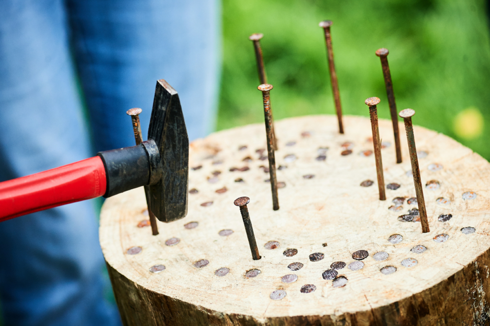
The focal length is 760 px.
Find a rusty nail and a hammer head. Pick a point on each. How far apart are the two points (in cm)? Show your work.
Rusty nail: at (139, 141), depth ≈ 62.3 cm
Hammer head: at (168, 156), depth ≈ 58.4 cm
Difference in the image plane ≈ 3.1 cm
Depth difference = 62.3 - 58.4 = 3.9 cm
Straight-line distance = sqrt(difference in the image plane^2 + depth difference^2) = sqrt(3.1^2 + 3.9^2) = 5.0 cm
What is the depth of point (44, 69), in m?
0.78
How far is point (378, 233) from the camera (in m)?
0.60
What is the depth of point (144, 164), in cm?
57.7
